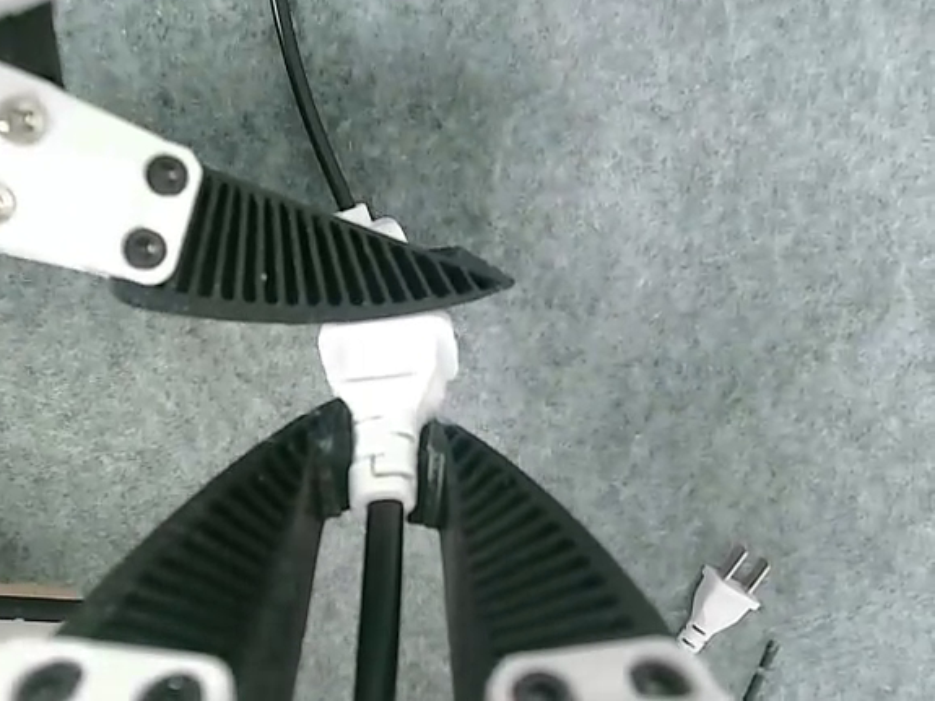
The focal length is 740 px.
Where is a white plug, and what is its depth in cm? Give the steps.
Location: (724, 599)
Opposite edges: (696, 592), (748, 611)
Size in pixels = √((748 - 696)² + (611 - 592)²) = 55 px
Real size ≈ 2.3 cm
Depth = focal length × real size / size in pixels = 740 × 2.3 / 55 = 30.9 cm
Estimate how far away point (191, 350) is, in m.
0.261
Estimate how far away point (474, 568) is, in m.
0.094
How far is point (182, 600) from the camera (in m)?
0.086
